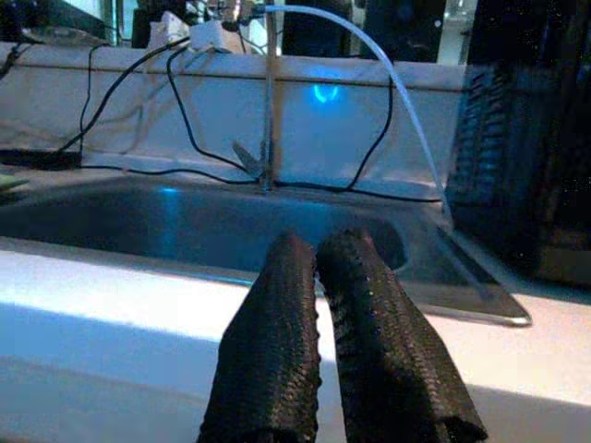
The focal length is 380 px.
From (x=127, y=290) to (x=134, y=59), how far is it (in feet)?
1.951

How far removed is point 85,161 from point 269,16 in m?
0.469

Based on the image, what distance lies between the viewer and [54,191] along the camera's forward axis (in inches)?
21.20

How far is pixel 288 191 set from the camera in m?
0.676

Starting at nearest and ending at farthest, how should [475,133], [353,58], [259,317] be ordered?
[259,317] → [475,133] → [353,58]

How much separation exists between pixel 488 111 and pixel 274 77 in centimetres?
35.4

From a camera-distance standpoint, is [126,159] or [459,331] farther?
[126,159]

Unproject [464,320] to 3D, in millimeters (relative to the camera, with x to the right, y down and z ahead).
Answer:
(105, 62, 225)

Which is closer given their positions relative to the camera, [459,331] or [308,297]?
[308,297]

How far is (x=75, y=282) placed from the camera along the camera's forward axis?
0.772 ft

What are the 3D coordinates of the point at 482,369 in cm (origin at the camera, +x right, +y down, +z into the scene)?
(9.2, 7.3, 17.9)

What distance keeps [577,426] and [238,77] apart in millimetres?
638

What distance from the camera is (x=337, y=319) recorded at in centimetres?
7.9

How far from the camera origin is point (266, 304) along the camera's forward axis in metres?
0.068

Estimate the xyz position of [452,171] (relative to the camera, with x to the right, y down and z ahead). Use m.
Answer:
(0.224, -0.067, 0.520)

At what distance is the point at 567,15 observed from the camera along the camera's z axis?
277 millimetres

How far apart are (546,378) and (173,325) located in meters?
0.190

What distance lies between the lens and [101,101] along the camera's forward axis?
0.725m

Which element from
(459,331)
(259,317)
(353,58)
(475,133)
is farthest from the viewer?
(353,58)

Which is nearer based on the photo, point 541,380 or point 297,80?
point 541,380

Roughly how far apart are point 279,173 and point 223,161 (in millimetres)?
110

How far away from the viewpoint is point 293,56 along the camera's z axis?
0.620 m

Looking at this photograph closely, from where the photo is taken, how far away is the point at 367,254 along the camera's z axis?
0.279 ft
